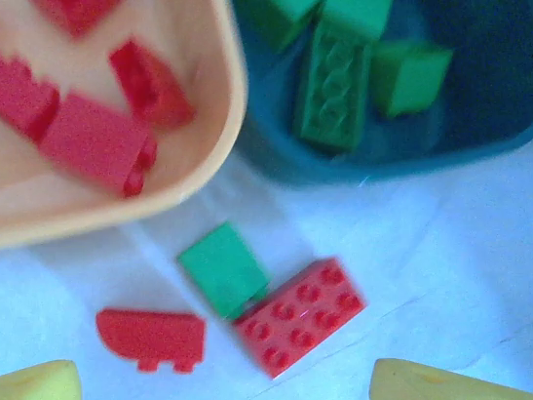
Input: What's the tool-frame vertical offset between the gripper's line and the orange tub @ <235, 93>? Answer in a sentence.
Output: In the eye-in-hand camera, the up/down gap between the gripper's aim and the orange tub @ <235, 93> is 5.7 centimetres up.
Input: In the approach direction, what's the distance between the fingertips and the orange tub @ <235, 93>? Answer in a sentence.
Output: Ignoring sideways offset, the orange tub @ <235, 93> is ahead of the fingertips along the gripper's pointing direction by 8.4 centimetres.
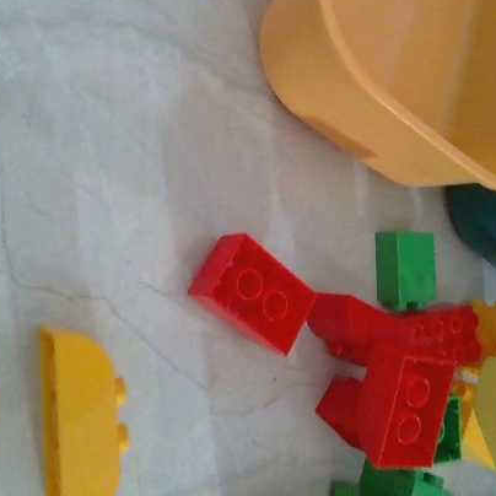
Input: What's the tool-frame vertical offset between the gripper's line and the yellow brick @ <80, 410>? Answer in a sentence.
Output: In the eye-in-hand camera, the up/down gap between the gripper's aim and the yellow brick @ <80, 410> is 5.6 centimetres down.
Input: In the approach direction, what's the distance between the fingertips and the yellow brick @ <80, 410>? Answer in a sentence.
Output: Ignoring sideways offset, the yellow brick @ <80, 410> is ahead of the fingertips along the gripper's pointing direction by 4.2 centimetres.
